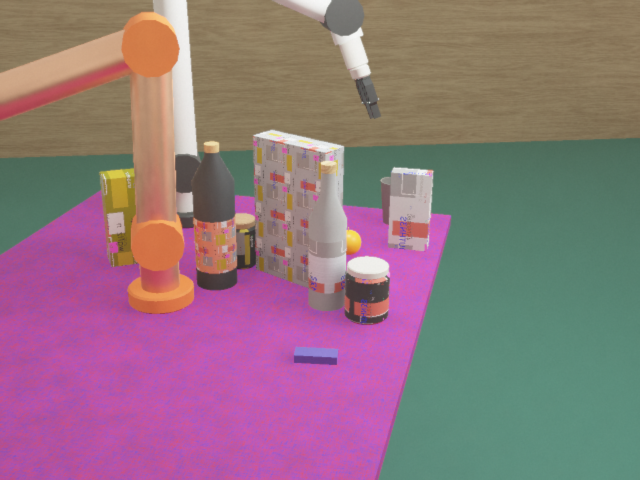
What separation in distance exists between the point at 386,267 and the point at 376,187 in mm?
3096

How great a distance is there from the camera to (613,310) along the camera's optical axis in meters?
3.265

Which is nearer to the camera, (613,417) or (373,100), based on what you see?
(373,100)

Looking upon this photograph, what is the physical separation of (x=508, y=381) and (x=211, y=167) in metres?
1.536

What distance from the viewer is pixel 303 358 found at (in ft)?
4.818

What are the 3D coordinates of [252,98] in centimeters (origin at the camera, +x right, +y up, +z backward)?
(-43.0, 90.2, -521.5)

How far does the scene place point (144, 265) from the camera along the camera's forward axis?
5.268 ft

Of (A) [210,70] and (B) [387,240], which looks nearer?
(B) [387,240]

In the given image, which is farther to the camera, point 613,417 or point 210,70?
point 210,70

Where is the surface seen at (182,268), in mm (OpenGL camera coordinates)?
(-311, -64, -1850)

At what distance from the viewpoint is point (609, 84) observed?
5532 mm

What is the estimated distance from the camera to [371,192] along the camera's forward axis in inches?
180.18

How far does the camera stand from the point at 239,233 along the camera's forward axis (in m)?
1.807

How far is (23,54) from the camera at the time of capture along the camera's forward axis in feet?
16.120

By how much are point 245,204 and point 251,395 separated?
0.947 m

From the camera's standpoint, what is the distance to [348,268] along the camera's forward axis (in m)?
1.590

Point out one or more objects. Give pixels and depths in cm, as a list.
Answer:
- block (316, 355): 146.8 cm

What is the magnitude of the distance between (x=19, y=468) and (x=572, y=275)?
2839 mm
